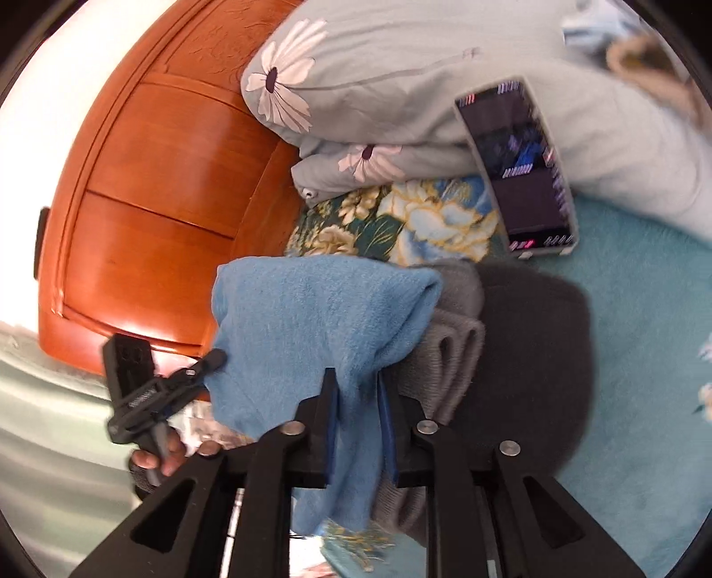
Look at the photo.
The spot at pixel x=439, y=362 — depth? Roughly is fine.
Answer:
Estimated at 116 mm.
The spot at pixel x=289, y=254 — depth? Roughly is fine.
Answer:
Estimated at 587 mm.
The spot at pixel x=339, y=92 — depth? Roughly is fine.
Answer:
Estimated at 271 mm.
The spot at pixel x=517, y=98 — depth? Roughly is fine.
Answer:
Estimated at 138 mm.
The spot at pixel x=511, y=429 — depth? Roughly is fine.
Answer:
Estimated at 132 mm.
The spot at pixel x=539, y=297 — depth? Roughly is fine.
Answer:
Estimated at 152 mm.
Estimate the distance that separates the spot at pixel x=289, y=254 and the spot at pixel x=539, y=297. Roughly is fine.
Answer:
I'd say 521 mm.
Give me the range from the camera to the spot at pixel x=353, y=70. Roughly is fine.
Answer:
Its depth is about 245 mm.
